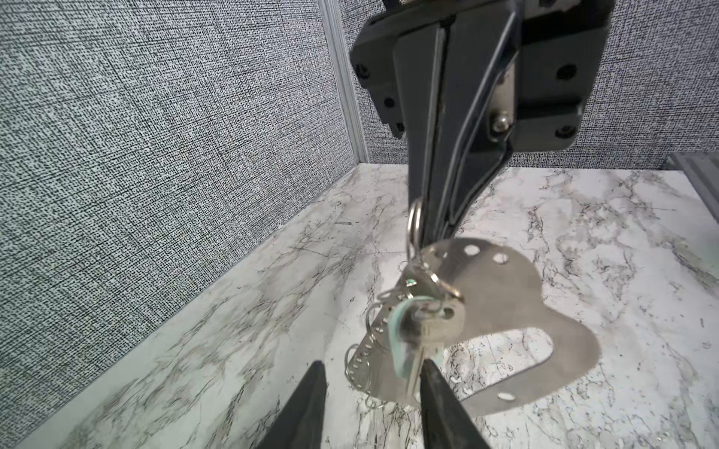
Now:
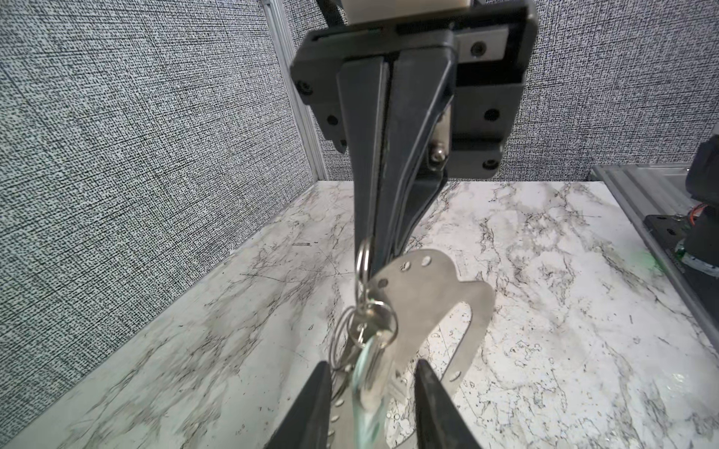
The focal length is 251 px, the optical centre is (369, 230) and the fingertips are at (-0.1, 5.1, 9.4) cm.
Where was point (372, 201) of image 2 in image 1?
[426, 167]
